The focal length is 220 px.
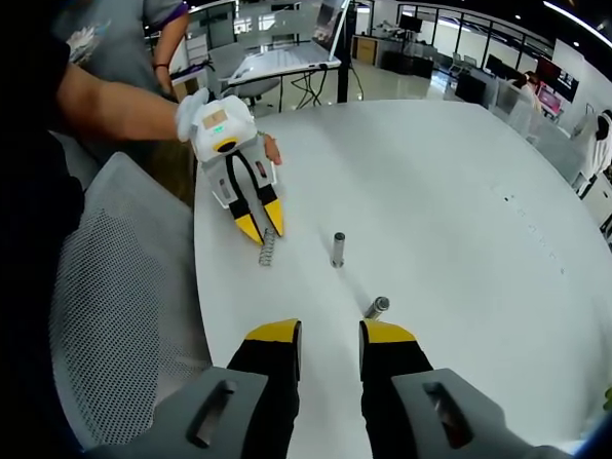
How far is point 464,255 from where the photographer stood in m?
0.255

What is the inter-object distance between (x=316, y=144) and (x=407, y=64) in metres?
4.958

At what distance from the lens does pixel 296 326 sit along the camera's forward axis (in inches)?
3.87

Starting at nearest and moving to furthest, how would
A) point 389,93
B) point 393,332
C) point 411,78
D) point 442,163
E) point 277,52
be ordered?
point 393,332 < point 442,163 < point 277,52 < point 389,93 < point 411,78

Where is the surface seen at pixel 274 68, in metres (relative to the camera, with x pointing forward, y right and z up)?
(0.401, -0.081, 0.373)

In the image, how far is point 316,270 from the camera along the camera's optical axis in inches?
10.40

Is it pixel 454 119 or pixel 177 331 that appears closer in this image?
pixel 177 331

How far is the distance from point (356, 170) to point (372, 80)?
375.8 cm

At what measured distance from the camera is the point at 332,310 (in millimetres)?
233

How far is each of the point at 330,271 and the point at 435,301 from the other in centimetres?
14.1

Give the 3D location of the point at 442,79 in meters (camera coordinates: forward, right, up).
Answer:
(3.427, 3.111, 3.544)

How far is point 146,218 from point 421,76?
18.001 feet

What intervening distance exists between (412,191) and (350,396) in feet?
1.054

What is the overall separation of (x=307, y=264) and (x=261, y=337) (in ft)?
0.607

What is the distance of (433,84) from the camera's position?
10.567ft

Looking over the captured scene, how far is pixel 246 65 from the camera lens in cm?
47.3

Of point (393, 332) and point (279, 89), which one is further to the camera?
point (279, 89)

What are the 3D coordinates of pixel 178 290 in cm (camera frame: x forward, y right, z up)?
(26.4, -18.4, -8.6)

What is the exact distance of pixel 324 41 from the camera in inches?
15.82

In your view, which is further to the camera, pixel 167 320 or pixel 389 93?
pixel 389 93

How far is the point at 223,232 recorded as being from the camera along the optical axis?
0.309m

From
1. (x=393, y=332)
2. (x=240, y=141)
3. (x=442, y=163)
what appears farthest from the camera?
(x=442, y=163)

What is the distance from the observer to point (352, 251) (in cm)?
27.6
